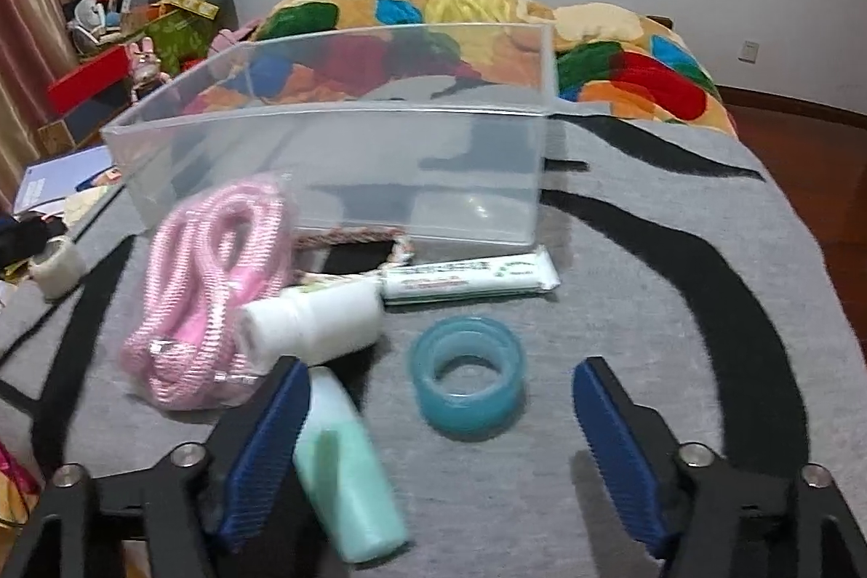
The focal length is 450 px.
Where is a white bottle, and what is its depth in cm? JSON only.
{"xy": [313, 326], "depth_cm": 14.5}
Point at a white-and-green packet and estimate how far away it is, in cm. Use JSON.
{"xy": [470, 275], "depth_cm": 18.5}
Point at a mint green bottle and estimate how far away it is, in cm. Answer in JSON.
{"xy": [350, 490], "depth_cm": 11.6}
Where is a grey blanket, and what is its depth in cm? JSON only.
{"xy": [630, 279], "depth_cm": 18.7}
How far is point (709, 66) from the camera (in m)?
1.531
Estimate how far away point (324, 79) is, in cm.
33.1
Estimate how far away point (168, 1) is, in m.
1.350
